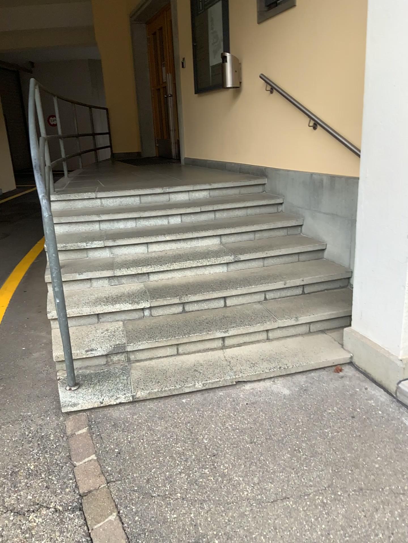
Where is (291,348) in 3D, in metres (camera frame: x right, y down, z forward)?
(0.56, 0.52, 2.85)

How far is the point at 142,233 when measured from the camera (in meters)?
3.67

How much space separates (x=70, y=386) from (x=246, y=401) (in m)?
0.99

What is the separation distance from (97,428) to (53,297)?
841mm

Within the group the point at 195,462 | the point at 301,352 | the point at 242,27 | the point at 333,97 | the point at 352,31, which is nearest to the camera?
the point at 195,462

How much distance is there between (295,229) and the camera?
3889mm

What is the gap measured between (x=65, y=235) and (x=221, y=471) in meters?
2.31

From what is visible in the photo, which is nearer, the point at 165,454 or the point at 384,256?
the point at 165,454

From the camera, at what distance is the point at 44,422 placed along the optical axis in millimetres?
2389

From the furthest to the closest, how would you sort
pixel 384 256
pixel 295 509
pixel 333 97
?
1. pixel 333 97
2. pixel 384 256
3. pixel 295 509

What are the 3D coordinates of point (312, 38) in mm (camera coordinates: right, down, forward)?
(841, -1754, 3475)

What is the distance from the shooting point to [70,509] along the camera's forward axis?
1.85 m

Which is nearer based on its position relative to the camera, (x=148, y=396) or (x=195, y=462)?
(x=195, y=462)

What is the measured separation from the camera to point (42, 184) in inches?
96.0

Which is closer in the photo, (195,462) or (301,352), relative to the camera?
(195,462)

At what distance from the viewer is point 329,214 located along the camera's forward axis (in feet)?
11.5

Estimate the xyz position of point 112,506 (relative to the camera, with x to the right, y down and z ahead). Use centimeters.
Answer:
(-37, 98, 183)

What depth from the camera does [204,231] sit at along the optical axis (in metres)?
3.74

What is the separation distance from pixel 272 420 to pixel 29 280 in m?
3.20

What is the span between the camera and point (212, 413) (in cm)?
237

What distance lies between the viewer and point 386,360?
2.41m

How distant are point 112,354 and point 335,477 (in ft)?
4.75

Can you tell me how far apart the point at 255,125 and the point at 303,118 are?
0.88 m
